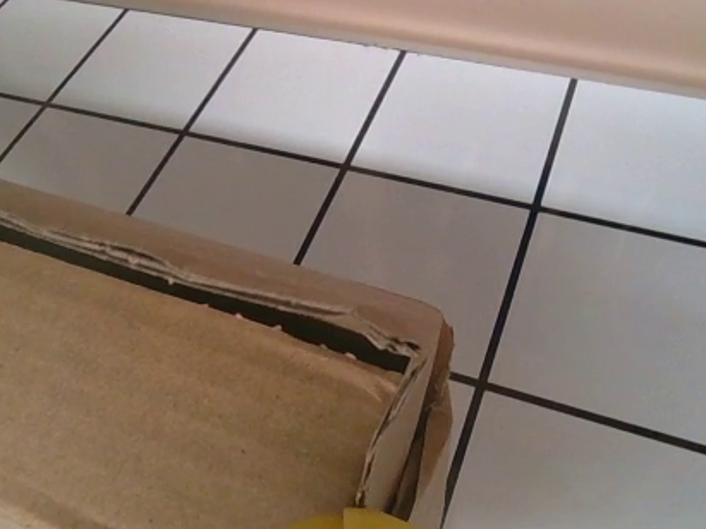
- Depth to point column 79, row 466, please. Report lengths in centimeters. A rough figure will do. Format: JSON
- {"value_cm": 11}
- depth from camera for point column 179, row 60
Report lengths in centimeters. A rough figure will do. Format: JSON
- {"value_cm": 43}
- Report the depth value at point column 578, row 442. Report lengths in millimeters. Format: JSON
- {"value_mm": 266}
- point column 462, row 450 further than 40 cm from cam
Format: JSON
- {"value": false}
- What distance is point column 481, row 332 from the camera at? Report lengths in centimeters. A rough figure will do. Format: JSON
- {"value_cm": 30}
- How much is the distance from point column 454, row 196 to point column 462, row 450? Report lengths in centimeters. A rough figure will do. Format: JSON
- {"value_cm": 13}
